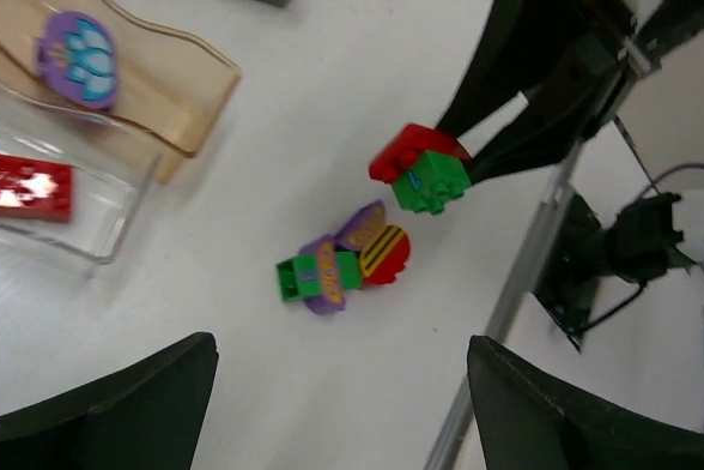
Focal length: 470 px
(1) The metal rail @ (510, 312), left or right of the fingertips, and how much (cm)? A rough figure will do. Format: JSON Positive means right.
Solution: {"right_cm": 18}
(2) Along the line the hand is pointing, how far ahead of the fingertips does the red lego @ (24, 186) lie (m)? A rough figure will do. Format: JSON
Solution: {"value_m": 0.14}
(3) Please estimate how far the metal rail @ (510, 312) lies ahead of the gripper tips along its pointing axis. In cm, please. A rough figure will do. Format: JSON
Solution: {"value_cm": 25}
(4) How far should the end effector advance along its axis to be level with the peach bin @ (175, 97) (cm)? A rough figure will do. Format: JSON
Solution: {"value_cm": 25}
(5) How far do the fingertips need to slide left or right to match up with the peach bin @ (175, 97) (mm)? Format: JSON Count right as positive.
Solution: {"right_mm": -133}
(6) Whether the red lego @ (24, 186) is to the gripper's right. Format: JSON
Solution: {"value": false}
